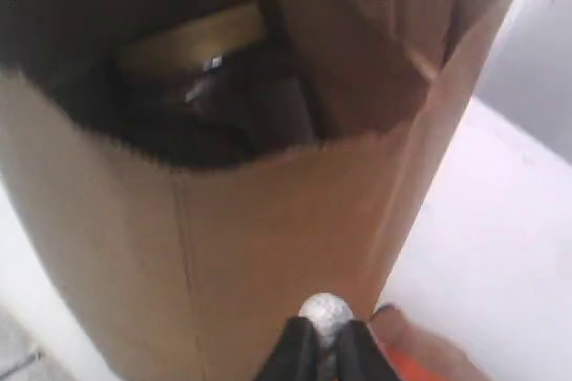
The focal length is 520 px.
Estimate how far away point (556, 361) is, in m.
0.415
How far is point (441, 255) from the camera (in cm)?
46.0
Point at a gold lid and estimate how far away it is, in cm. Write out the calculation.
Pixel: (181, 49)
Edges: (121, 70), (262, 21)
Apparent span = sqrt((262 - 121)**2 + (70 - 21)**2) = 149 px
Physical span ~ 8.8 cm
Depth = focal length * physical span / apparent span = 520 * 8.8 / 149 = 30.7 cm
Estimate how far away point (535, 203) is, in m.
0.512
